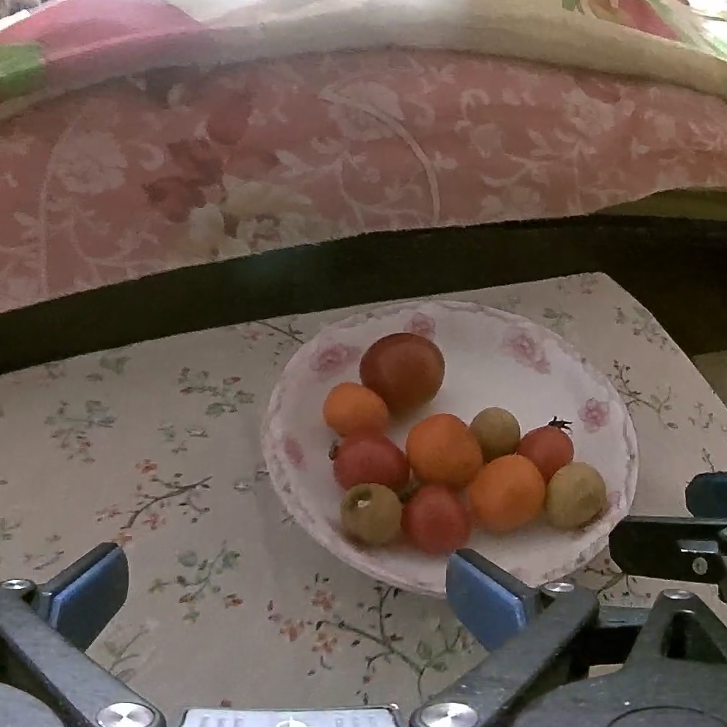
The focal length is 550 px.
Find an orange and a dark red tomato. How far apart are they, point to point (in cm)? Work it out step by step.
Orange: at (445, 453), depth ≈ 23.7 cm
Dark red tomato: at (550, 447), depth ≈ 23.2 cm
Difference in the image plane ≈ 5.1 cm
Depth difference = 23.7 - 23.2 = 0.5 cm
Distance = √(difference in the image plane² + depth difference²) = √(5.1² + 0.5²) = 5.1 cm
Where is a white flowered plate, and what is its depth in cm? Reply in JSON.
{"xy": [506, 361], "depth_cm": 29.9}
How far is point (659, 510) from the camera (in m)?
0.240
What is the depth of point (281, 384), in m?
0.276
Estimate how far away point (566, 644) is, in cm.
7.5
